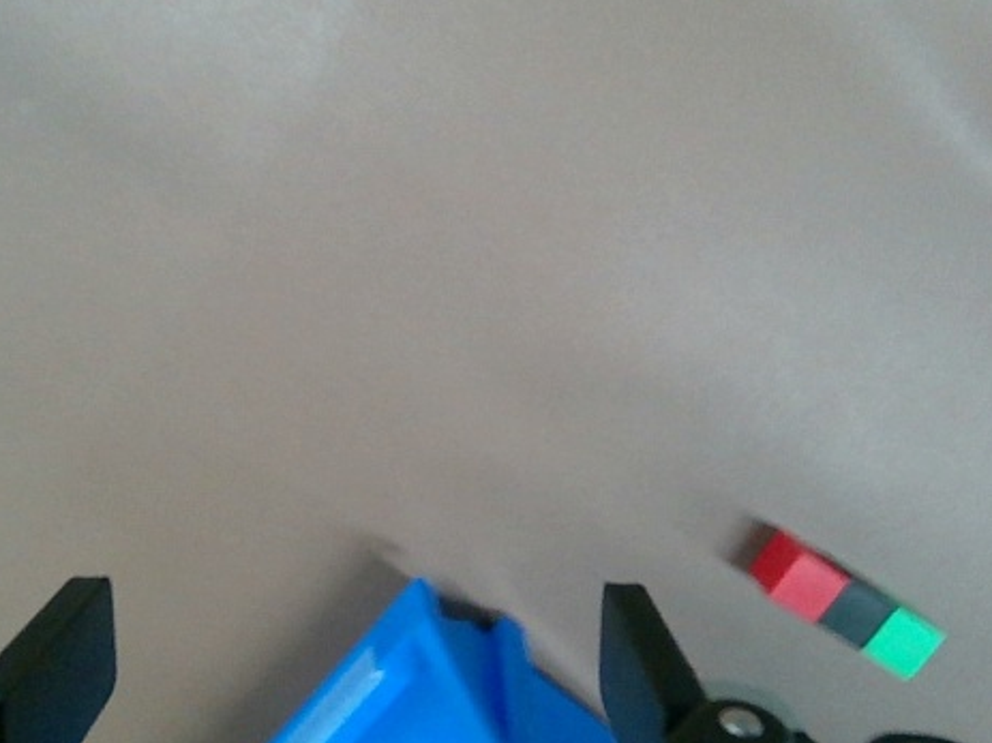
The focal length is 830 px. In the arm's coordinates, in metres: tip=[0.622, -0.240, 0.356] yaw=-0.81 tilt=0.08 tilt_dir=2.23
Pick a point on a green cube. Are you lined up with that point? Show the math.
Green cube: at (907, 639)
Going straight down, the gripper lands at: (441, 377)
Gap right in the image ~ 0.263 m
Gap up in the image ~ -0.148 m
Image right, in the arm's axes = (cos(yaw), sin(yaw)) = (cos(-0.81), sin(-0.81)) = (0.689, -0.724)
Image up, in the arm's axes = (-sin(yaw), cos(yaw)) = (0.724, 0.689)
Move = gap right * image right + gap up * image up = 0.263 * (0.689, -0.724) + (-0.148) * (0.724, 0.689) = (0.074, -0.292) m
Target = tip + move = (0.622, -0.240) + (0.074, -0.292) = (0.696, -0.532) m
Length of the move = sqrt(0.074**2 + (-0.292)**2) = 0.301 m
Lined up (within 0.02 m)? 0.301 >= 0.02, so no
